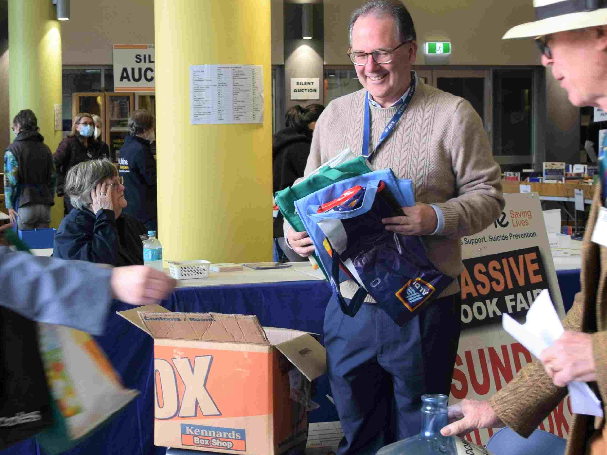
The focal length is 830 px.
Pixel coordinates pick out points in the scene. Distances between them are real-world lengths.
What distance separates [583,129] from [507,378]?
11902 millimetres

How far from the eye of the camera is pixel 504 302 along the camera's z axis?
11.2ft

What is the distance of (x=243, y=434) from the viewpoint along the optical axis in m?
2.39

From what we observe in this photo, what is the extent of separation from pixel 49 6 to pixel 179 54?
7500mm

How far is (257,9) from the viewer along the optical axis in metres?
4.15

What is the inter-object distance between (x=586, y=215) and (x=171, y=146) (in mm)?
7683

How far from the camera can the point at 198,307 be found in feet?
10.6

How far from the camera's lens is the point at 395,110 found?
7.74 ft

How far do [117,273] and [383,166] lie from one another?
41.3 inches

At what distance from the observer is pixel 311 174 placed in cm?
218

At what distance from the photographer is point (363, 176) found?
2.11 m

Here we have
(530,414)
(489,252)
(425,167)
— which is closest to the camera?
(530,414)

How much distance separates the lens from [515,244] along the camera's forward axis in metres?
3.47

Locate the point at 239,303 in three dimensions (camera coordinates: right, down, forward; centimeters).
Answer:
(-25, 30, 328)

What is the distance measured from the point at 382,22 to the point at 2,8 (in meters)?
12.2

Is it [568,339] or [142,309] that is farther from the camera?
[142,309]

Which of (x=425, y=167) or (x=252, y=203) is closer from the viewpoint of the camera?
(x=425, y=167)

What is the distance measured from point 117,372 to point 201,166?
4.42 feet

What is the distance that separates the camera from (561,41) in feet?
4.48

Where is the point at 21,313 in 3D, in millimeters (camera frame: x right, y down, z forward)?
(-518, 159, 1503)

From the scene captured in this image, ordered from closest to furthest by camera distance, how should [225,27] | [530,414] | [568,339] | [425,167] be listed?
[568,339], [530,414], [425,167], [225,27]

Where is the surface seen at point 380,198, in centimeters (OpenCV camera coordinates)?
(19, -7, 211)
